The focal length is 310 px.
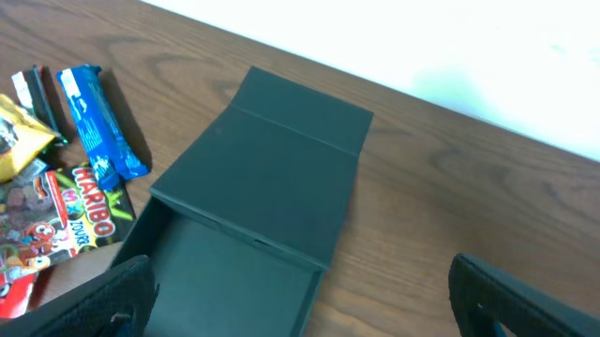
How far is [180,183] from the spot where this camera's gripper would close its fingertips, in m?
0.268

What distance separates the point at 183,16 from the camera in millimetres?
497

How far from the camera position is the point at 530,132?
18.32 inches

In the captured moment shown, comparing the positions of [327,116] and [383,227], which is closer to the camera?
[383,227]

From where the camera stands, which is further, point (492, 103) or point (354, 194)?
point (492, 103)

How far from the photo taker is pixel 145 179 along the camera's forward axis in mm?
400

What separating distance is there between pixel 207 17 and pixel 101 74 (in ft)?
0.609

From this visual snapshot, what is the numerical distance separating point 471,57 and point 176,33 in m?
0.438

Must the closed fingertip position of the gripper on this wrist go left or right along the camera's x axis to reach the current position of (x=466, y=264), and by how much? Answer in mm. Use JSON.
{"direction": "right", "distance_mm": 48}

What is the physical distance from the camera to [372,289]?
0.374 meters

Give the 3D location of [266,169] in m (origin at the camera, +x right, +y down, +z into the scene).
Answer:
(-0.037, 0.003, 0.375)

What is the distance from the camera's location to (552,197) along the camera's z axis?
1.425ft

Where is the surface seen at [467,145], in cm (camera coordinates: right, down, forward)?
(25.5, -3.2, 45.3)

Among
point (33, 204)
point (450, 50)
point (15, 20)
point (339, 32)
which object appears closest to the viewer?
point (33, 204)

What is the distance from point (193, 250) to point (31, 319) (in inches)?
12.90

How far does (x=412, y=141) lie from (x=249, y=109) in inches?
9.61

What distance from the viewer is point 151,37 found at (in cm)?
47.8

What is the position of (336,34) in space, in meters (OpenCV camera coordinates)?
(0.057, -0.194, 0.442)

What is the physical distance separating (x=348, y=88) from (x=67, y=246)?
42.4 cm

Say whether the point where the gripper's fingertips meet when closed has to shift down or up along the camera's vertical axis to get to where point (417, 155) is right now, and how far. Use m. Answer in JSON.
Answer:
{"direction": "up", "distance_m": 0.051}

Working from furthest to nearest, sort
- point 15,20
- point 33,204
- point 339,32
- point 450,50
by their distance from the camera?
point 15,20, point 339,32, point 450,50, point 33,204

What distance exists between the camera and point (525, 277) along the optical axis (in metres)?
0.393

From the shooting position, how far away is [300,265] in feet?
1.138

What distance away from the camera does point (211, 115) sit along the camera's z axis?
0.439 m

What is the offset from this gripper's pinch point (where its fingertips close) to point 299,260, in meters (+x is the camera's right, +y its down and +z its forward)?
(0.003, 0.064, 0.225)

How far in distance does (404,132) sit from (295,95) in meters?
0.172
